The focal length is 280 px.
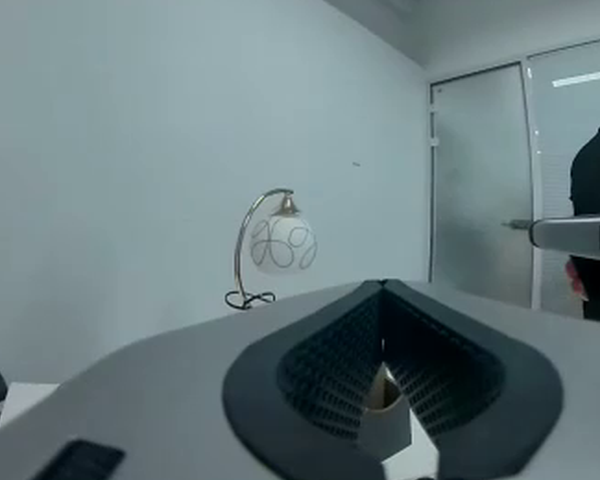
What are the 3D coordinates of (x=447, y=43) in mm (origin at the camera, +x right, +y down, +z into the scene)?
(1321, -1799, 1889)

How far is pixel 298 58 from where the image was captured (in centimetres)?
142.3

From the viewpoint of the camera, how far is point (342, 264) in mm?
1816

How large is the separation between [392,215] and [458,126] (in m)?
1.001

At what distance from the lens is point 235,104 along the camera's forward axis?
4.259ft

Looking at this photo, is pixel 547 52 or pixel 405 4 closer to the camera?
pixel 547 52

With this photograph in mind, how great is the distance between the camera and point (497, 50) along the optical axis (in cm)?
151.7

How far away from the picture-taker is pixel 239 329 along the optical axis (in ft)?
0.303

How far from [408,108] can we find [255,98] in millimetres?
1394

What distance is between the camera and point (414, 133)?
6.864 ft

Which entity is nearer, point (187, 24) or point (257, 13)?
point (187, 24)

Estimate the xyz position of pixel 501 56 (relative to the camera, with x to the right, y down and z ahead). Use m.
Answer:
(1.590, -1.425, 1.504)

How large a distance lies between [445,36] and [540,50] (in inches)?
38.25

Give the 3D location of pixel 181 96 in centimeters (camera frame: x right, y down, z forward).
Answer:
(-56.6, -60.0, 115.9)

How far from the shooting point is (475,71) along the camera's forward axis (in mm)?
1717

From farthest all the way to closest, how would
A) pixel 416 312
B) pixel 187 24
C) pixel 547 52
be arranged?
1. pixel 547 52
2. pixel 187 24
3. pixel 416 312

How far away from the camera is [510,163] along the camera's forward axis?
163.9 cm

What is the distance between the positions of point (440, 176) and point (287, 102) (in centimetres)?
152.9

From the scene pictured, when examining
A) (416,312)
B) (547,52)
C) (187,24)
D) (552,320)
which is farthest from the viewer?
(547,52)

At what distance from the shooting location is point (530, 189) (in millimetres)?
1541

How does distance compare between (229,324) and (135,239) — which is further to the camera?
(135,239)

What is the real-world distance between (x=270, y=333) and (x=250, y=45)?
62.16 inches

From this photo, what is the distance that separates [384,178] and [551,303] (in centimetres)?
154.1
